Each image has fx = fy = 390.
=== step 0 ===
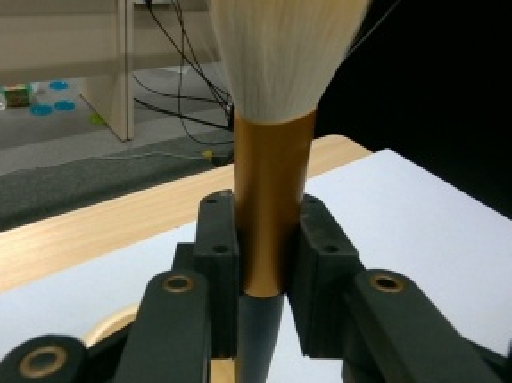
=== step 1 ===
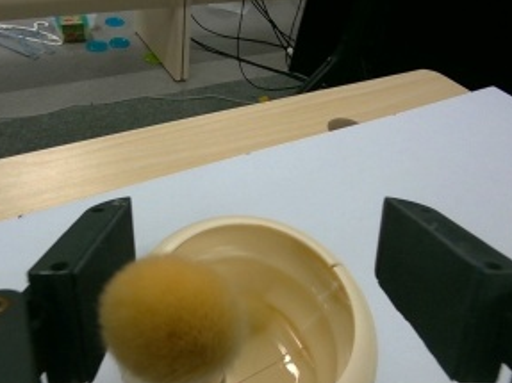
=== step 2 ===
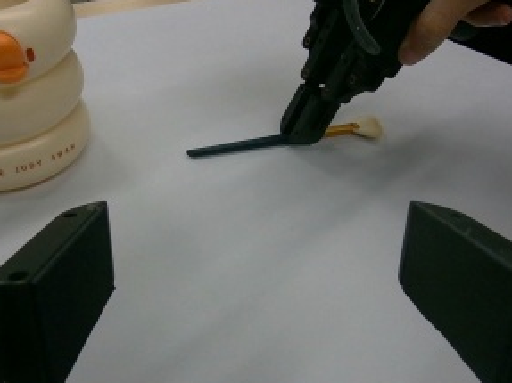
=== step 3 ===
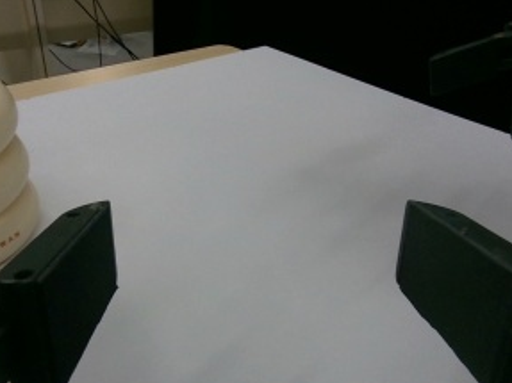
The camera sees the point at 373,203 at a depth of 0.33 meters.
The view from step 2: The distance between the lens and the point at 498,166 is 0.33 meters.
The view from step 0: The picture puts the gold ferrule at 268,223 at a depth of 0.09 meters.
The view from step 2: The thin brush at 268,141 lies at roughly 0.29 meters from the camera.
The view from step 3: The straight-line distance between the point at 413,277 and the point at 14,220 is 0.22 meters.
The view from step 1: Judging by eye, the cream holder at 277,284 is 0.20 meters from the camera.
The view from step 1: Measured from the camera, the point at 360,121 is 0.48 meters away.
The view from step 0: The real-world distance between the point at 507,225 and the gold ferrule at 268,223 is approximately 0.55 meters.
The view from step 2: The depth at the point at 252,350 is 0.18 meters.
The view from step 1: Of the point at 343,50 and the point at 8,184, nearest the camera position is the point at 8,184.
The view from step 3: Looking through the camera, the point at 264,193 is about 0.32 meters away.
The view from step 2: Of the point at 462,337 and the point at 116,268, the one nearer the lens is the point at 462,337.
